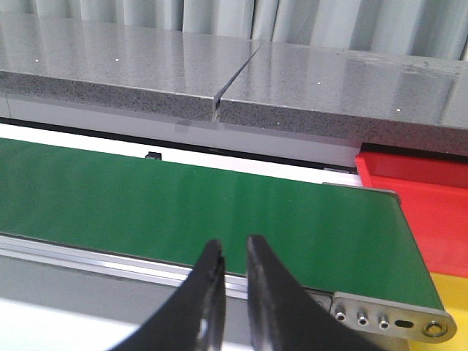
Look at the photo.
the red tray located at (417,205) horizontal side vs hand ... right
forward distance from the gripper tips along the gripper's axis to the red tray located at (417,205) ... 34 cm
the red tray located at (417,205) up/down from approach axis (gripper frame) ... down: 15 cm
